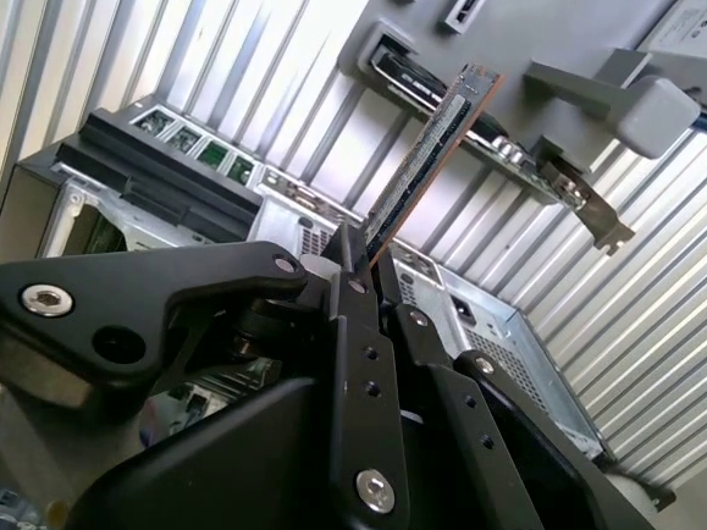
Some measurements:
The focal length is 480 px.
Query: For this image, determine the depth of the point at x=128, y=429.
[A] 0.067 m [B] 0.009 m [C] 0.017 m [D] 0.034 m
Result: A
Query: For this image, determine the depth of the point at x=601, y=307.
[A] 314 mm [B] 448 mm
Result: B
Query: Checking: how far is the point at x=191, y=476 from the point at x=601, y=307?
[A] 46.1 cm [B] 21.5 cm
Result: A
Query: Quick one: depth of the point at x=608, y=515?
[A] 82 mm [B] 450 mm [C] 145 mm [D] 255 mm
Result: A
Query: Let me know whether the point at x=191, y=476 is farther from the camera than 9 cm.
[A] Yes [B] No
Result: B
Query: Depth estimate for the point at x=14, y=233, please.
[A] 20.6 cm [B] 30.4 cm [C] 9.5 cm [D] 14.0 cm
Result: A
